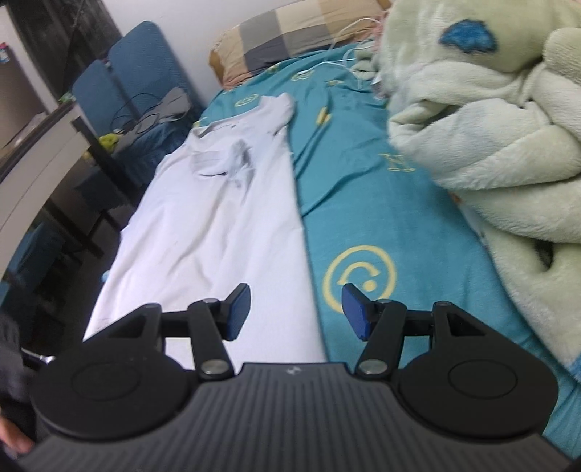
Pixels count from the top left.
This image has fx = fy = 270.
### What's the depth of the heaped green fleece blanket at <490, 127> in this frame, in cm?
14.4 centimeters.

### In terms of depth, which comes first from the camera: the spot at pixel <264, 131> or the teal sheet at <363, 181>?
The teal sheet at <363, 181>.

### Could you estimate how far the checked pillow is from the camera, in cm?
80.7 centimeters.

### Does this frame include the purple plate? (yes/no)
No.

